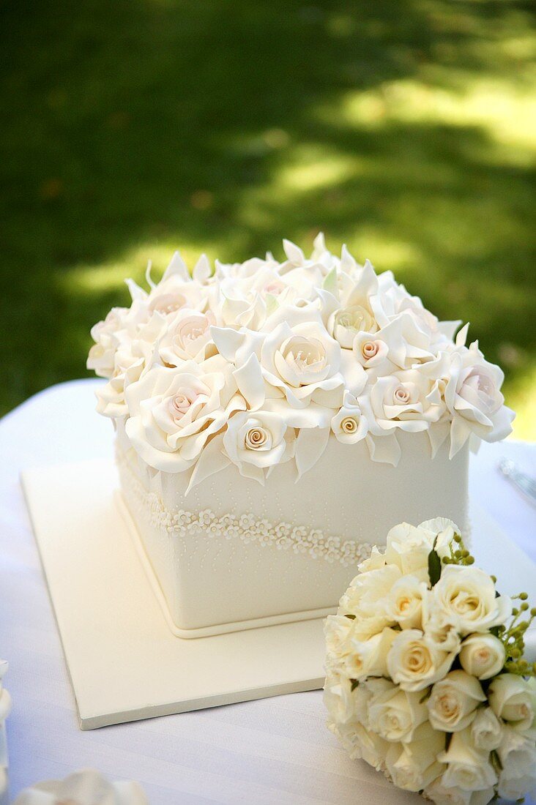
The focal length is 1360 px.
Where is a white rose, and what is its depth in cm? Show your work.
Location: (180, 411)
Endpoints: (137, 451), (228, 365)
Size in the image = √((228 − 137)² + (451 − 365)²) = 125 px
Real size ≈ 9.4 cm
Distance = focal length × real size / size in the image = 1360 × 9.4 / 125 = 102.3 cm
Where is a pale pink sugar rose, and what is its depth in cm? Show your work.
Location: (475, 399)
Endpoints: (466, 349), (485, 440)
Size in the image = √((485 − 466)² + (440 − 349)²) = 93 px
Real size ≈ 7.3 cm
Distance = focal length × real size / size in the image = 1360 × 7.3 / 93 = 106.8 cm
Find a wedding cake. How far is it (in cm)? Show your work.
Location: (285, 428)
Endpoints: (129, 512), (465, 331)
Size in the image = √((465 − 129)² + (512 − 331)²) = 382 px
Real size ≈ 30.1 cm
Distance = focal length × real size / size in the image = 1360 × 30.1 / 382 = 107.2 cm
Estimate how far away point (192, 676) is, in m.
1.04
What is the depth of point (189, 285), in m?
1.18
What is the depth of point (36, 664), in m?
1.06
